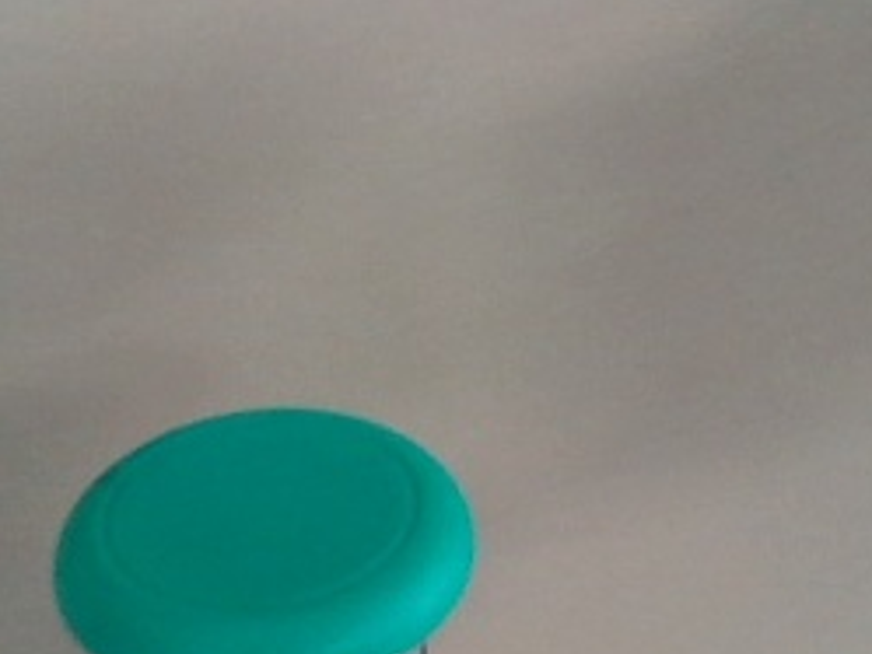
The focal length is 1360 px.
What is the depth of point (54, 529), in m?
0.24
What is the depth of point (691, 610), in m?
0.26
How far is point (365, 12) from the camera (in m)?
0.22
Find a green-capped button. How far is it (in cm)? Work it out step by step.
Position in the image: (267, 550)
Edges: (57, 557), (471, 557)
Apparent span = 471 - 57 = 414 px
Real span ~ 3.9 cm
Distance = focal length * real span / apparent span = 1360 * 3.9 / 414 = 12.8 cm
